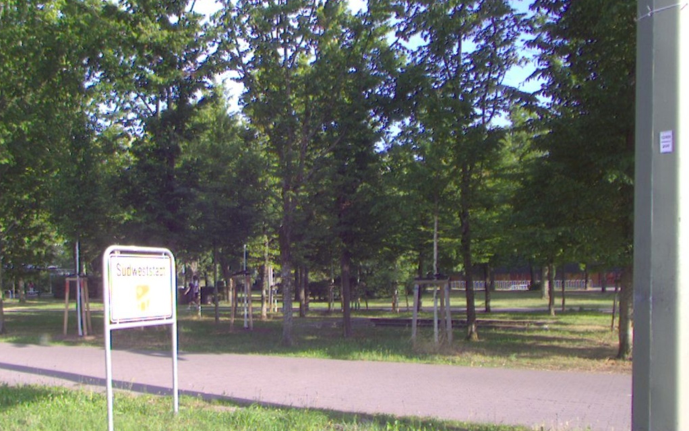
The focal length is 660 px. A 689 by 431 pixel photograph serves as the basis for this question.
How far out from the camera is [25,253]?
1894cm

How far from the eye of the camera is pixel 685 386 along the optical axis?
4845 millimetres

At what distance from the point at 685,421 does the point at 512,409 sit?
2.42 meters

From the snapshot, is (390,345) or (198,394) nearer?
(198,394)

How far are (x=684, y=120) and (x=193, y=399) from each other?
5.37m

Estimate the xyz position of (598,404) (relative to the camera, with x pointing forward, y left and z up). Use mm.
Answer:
(7291, -2666, -1938)

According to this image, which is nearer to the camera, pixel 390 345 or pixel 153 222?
pixel 390 345

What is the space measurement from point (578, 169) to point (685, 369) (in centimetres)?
647

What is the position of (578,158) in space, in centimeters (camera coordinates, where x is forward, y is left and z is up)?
(1125, -362, 82)

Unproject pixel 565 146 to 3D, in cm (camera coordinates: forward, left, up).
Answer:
(1049, -319, 93)

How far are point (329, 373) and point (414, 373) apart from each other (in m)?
1.18

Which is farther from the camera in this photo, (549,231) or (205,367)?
(549,231)

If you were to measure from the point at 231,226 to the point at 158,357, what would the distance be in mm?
9193

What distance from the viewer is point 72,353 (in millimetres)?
11819

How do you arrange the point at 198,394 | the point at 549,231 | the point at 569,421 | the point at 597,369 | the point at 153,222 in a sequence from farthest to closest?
the point at 153,222, the point at 549,231, the point at 597,369, the point at 198,394, the point at 569,421

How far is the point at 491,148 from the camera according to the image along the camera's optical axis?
12.4 meters

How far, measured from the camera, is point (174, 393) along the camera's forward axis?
7.92 meters

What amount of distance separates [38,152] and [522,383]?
14471 mm

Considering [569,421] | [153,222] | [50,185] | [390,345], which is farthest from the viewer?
[50,185]

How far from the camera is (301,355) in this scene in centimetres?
1147

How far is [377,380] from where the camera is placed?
874cm

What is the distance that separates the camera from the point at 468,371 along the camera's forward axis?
952cm

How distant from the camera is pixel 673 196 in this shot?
4.99 metres
